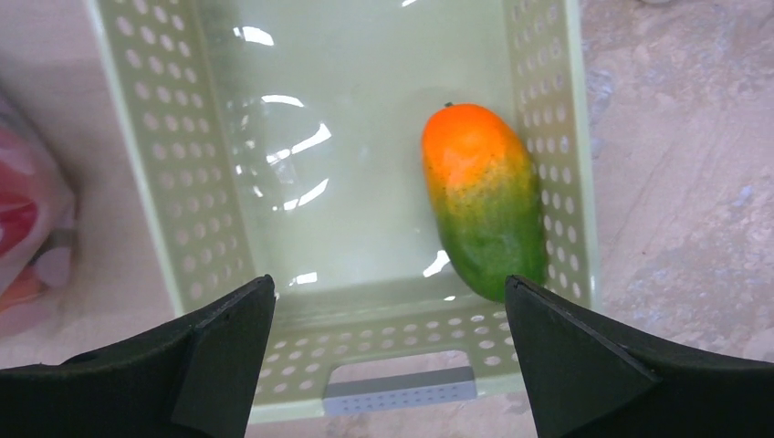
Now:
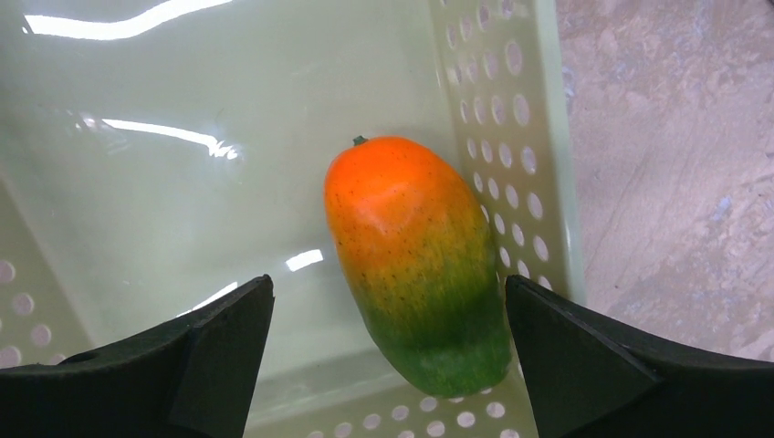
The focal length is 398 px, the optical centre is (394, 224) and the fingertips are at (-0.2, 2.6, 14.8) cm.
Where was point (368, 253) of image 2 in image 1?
[448, 174]
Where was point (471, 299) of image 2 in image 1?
[516, 215]
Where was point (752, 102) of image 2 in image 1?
[771, 108]
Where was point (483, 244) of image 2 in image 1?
[528, 180]
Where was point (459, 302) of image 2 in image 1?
[507, 214]
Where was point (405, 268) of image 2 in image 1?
[472, 185]
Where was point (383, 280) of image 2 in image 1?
[457, 192]
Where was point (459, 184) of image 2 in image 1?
[516, 139]
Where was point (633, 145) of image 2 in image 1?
[661, 135]
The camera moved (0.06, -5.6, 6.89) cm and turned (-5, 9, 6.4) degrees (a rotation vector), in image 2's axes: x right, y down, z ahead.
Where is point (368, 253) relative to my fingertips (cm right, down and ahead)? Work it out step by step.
In image 1: (448, 174)
Lens distortion: small
With the camera's turn undone = (448, 174) rotated by (5, -9, -6.4) degrees = (378, 136)
Disparity in y = 136 - 253 = -117 px
Pixels from centre = 136 - 224 = -88 px
Depth = (focal length * move down - pixels from centre * move ahead) / disparity = (398 * (-5.6) - (-88) * 6.89) / (-117) = (-2228.8 - (-606.32)) / (-117) = -1622.48 / (-117) = 13.9 cm
Right of the camera = (x - centre x) * depth / focal length = (368 - 394) * 13.9 / 398 = -0.9 cm
Down from the camera = (y - centre y) * depth / focal length = (253 - 224) * 13.9 / 398 = 1.0 cm
Offset = (right, down, depth) - fingertips = (-0.9, 1.0, 13.9) - (-0.2, 2.6, 14.8) = (-0.7, -1.6, -0.9) cm
Between the fingers? no
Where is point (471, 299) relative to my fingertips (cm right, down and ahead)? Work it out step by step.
In image 1: (516, 215)
Lens distortion: small
With the camera's turn undone = (516, 215) rotated by (5, -9, -6.4) degrees = (447, 171)
Disparity in y = 171 - 299 = -128 px
Pixels from centre = 171 - 224 = -53 px
Depth = (focal length * move down - pixels from centre * move ahead) / disparity = (398 * (-5.6) - (-53) * 6.89) / (-128) = (-2228.8 - (-365.17)) / (-128) = -1863.63 / (-128) = 14.6 cm
Right of the camera = (x - centre x) * depth / focal length = (471 - 394) * 14.6 / 398 = 2.8 cm
Down from the camera = (y - centre y) * depth / focal length = (299 - 224) * 14.6 / 398 = 2.8 cm
Offset = (right, down, depth) - fingertips = (2.8, 2.8, 14.6) - (-0.2, 2.6, 14.8) = (3.0, 0.2, -0.2) cm
Between the fingers? maybe
